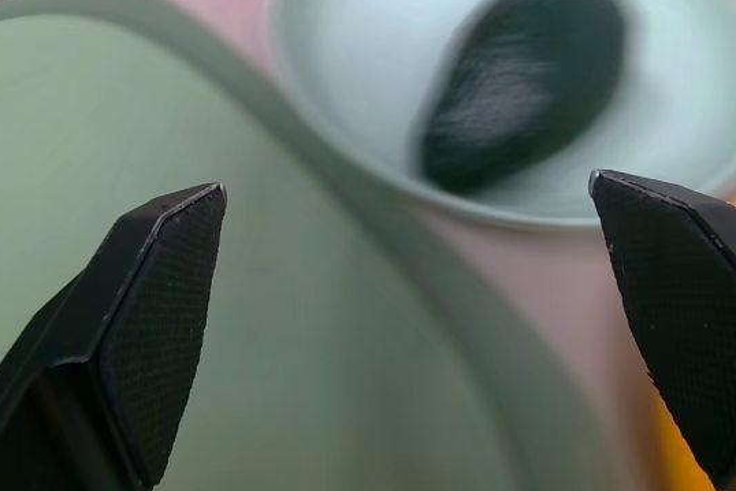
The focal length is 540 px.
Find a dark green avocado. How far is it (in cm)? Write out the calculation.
Position in the image: (535, 70)
Edge pixels: (461, 33), (577, 135)
Span in pixels = √((577 − 461)² + (135 − 33)²) = 154 px
True span ≈ 5.0 cm
Depth = focal length × true span ÷ span in pixels = 540 × 5.0 ÷ 154 = 17.5 cm
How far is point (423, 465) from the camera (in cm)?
13.1
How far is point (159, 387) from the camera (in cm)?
7.0
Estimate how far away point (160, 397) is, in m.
0.07
